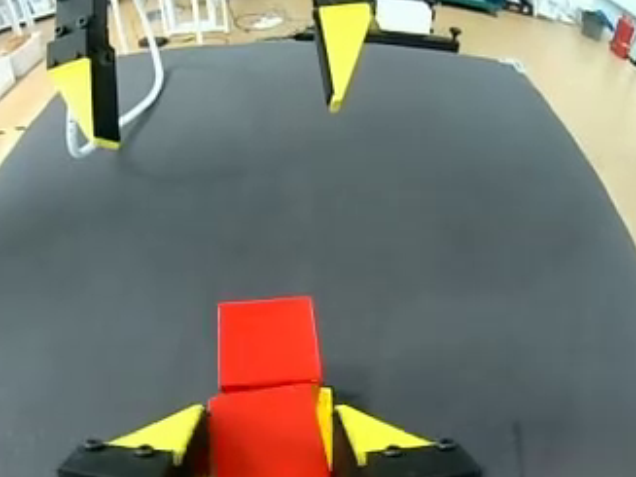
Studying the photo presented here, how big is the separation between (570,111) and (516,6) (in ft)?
6.924

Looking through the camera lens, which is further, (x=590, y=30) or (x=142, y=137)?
(x=590, y=30)

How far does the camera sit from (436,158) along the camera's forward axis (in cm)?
37.6

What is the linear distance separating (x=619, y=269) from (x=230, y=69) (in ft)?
1.604

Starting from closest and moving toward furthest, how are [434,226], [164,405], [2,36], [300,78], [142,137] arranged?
[164,405]
[434,226]
[142,137]
[300,78]
[2,36]

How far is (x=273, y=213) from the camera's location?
32.1 cm

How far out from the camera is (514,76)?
517 mm

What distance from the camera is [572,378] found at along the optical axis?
0.759 feet

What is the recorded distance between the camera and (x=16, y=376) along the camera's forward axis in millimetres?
216

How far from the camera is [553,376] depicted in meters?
0.233

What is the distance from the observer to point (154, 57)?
19.76 inches

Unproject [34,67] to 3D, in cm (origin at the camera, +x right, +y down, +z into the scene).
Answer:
(-210.7, -135.0, 237.8)

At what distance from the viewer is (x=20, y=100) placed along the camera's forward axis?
2.041 metres

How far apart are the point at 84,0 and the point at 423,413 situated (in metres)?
0.272

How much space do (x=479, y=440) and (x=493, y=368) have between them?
1.95 inches

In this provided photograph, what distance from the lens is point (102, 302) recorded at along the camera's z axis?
261mm

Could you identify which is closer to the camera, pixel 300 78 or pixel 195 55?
pixel 300 78

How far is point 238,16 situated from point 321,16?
314.4 cm

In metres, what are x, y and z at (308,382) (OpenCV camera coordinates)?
(-0.002, 0.041, 0.112)

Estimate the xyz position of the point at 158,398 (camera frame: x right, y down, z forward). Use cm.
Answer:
(-9.4, 9.5, 21.9)

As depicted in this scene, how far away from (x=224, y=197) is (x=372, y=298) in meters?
0.148

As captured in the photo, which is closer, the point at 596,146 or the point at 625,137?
the point at 596,146

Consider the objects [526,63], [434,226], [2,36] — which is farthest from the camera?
[2,36]
